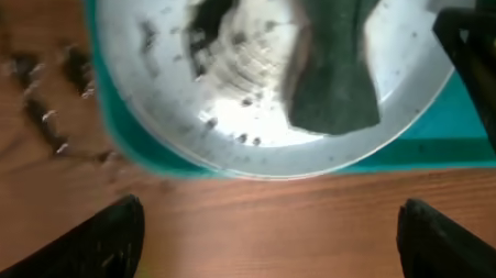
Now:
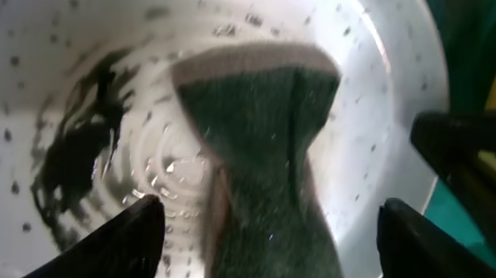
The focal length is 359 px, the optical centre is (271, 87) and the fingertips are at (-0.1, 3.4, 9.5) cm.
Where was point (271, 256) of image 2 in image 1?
[335, 83]
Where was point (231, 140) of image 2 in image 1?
[319, 2]
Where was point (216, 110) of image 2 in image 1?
out of view
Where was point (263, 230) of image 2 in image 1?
[333, 63]
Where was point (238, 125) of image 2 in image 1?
out of view
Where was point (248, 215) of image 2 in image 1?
[323, 56]
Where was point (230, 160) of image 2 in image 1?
[316, 18]
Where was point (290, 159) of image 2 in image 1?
[354, 21]
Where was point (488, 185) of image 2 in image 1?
[489, 66]
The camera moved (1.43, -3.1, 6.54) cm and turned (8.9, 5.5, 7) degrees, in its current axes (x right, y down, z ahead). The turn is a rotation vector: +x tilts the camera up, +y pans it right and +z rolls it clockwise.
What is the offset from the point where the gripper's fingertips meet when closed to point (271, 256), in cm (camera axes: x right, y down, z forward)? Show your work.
Same point in image 1: (335, 83)
Lens distortion: small
Without the rotation = (335, 83) rotated by (-8.9, -5.5, -7) degrees = (303, 133)
Shift in y = 133 − 256 = -123 px
Pixels from centre = 133 − 87 = 46 px
Depth = (focal length × move down − pixels from centre × move ahead) / shift = (359 × (-3.1) − 46 × 6.54) / (-123) = (-1112.9 − 300.84) / (-123) = -1413.74 / (-123) = 11.5 cm
Right of the camera = (x − centre x) × depth / focal length = (271 − 271) × 11.5 / 359 = 0.0 cm
Down from the camera = (y − centre y) × depth / focal length = (256 − 87) × 11.5 / 359 = 5.4 cm
Offset = (right, down, depth) − fingertips = (0.0, 5.4, 11.5) − (-0.1, 3.4, 9.5) = (0.1, 2.0, 2.0) cm
Between the fingers? no
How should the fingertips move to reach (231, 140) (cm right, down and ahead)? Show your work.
Same point in image 1: (319, 2)
Lens distortion: small
Without the rotation = (319, 2) rotated by (-8.9, -5.5, -7) degrees = (277, 57)
Shift in y = 57 − 140 = -83 px
Pixels from centre = 57 − 87 = -30 px
Depth = (focal length × move down − pixels from centre × move ahead) / shift = (359 × (-3.1) − (-30) × 6.54) / (-83) = (-1112.9 − (-196.2)) / (-83) = -916.7 / (-83) = 11.0 cm
Right of the camera = (x − centre x) × depth / focal length = (231 − 271) × 11.0 / 359 = -1.2 cm
Down from the camera = (y − centre y) × depth / focal length = (140 − 87) × 11.0 / 359 = 1.6 cm
Offset = (right, down, depth) − fingertips = (-1.2, 1.6, 11.0) − (-0.1, 3.4, 9.5) = (-1.1, -1.8, 1.5) cm
Between the fingers? no
